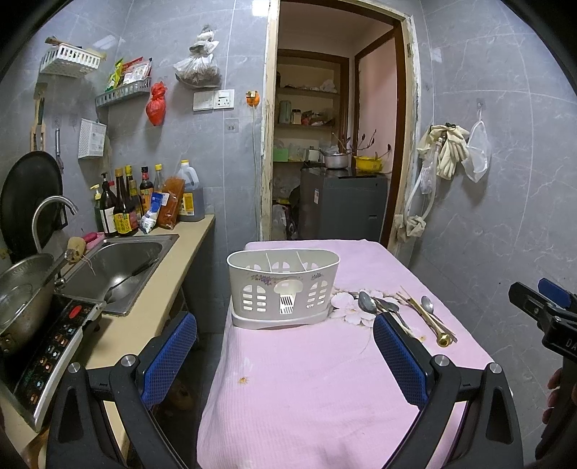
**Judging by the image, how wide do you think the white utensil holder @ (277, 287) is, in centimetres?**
17.5 centimetres

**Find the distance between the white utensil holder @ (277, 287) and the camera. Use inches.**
13.5 inches

